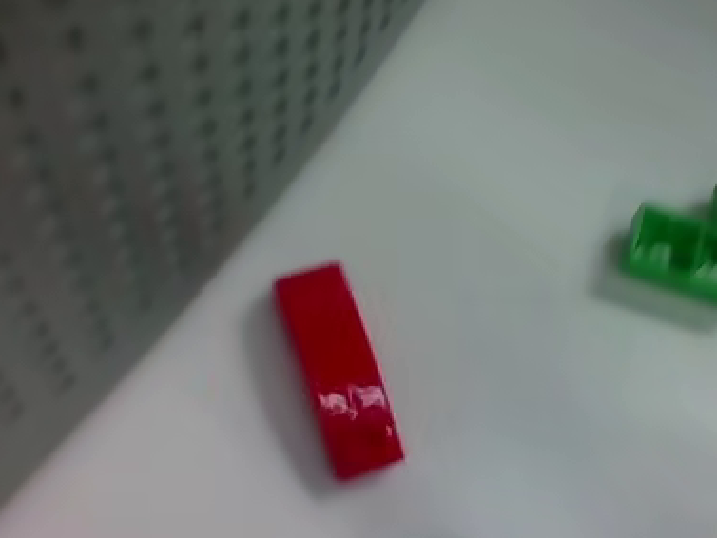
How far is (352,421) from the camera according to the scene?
24.8 centimetres

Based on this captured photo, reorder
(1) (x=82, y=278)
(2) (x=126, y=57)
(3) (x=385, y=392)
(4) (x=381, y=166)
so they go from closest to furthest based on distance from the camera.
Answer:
(2) (x=126, y=57) → (1) (x=82, y=278) → (3) (x=385, y=392) → (4) (x=381, y=166)

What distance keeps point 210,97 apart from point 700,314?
5.71 inches

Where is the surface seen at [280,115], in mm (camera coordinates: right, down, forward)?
(-15, -30, 225)

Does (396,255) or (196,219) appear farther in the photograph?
(396,255)

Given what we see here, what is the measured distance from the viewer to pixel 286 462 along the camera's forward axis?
256 millimetres

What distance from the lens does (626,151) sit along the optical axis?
29.4 centimetres

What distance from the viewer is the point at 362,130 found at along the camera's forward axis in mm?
289

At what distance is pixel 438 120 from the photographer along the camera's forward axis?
0.29 metres

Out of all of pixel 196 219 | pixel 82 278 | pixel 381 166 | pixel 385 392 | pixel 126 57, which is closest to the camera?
pixel 126 57

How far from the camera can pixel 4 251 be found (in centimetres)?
16.0

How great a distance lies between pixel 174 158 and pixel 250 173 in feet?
0.14

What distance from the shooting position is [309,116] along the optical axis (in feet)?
0.80

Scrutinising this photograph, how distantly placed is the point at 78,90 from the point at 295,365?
125 mm

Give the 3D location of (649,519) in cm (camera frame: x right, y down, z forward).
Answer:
(6.5, 5.7, 25.7)

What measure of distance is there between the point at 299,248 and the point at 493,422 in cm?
6.1

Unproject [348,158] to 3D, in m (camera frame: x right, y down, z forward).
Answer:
(-0.002, -0.027, 0.286)

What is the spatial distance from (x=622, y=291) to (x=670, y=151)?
0.04 m

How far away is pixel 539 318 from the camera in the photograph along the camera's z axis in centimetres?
27.4

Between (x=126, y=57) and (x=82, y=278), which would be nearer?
(x=126, y=57)

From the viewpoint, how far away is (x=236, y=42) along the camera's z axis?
0.18 metres

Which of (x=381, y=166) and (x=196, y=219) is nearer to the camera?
(x=196, y=219)

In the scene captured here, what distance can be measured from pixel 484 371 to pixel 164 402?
72 millimetres
